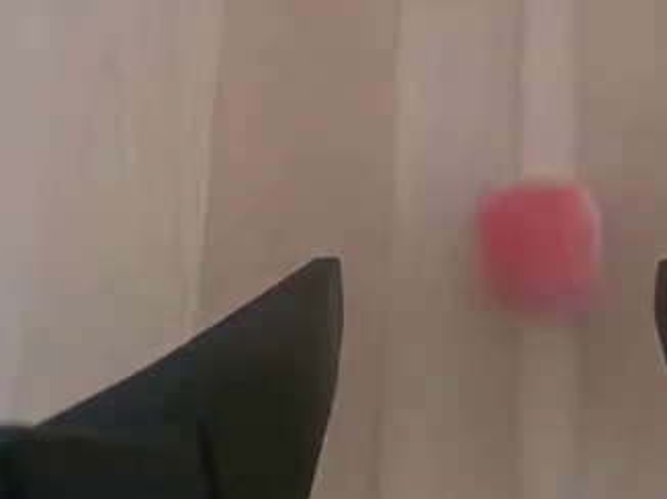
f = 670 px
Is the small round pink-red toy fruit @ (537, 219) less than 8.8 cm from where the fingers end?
Yes

